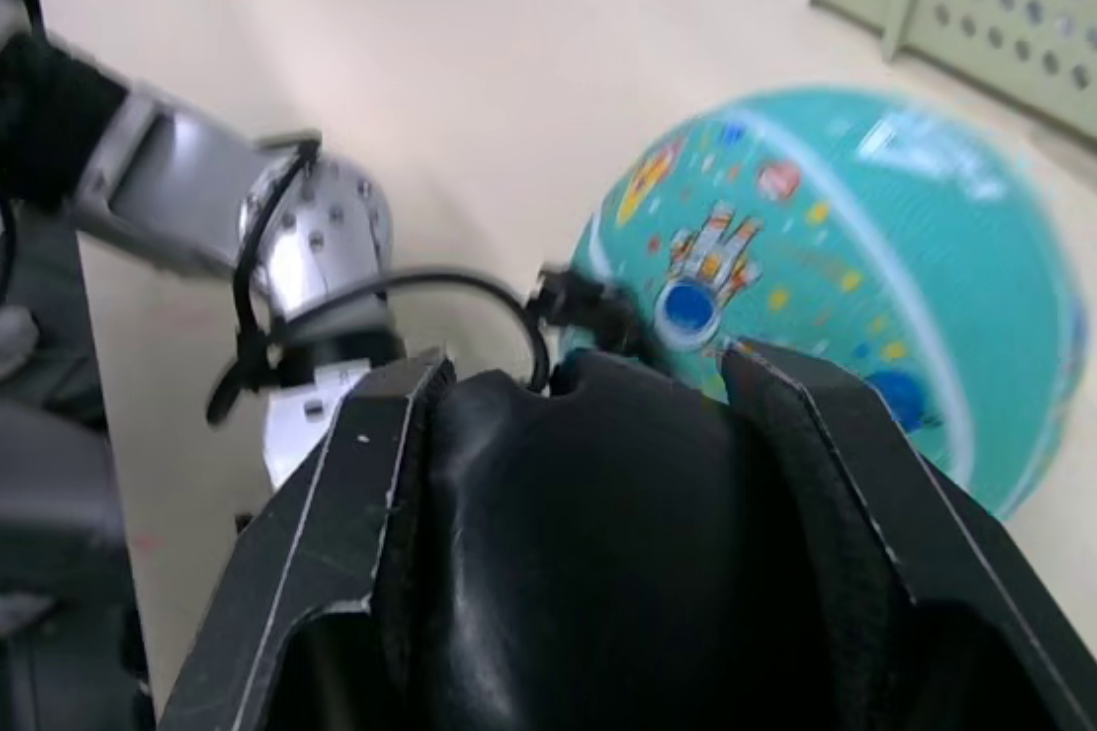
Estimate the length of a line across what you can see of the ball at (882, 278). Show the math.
Physical span ≈ 15.3 cm
Edges: (627, 172), (1082, 361)
Span in the image = sqrt((1082 - 627)^2 + (361 - 172)^2) = 493 px
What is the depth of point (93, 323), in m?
0.37
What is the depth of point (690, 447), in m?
0.08
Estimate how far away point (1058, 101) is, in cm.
46.7
